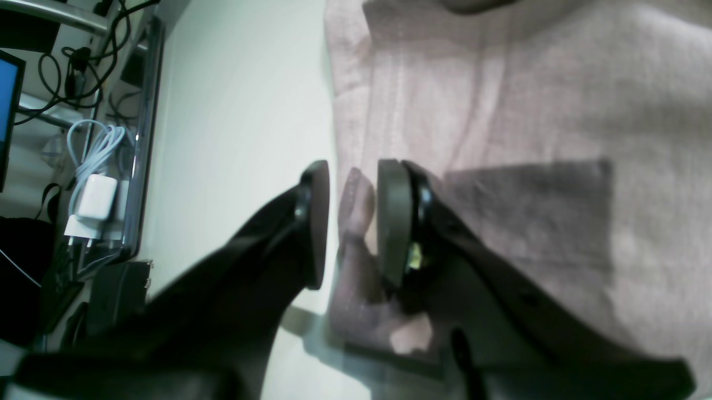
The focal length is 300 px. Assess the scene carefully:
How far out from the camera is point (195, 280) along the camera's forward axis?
6.5 centimetres

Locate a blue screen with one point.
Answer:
(8, 100)

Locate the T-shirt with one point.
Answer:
(501, 111)

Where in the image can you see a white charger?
[94, 200]
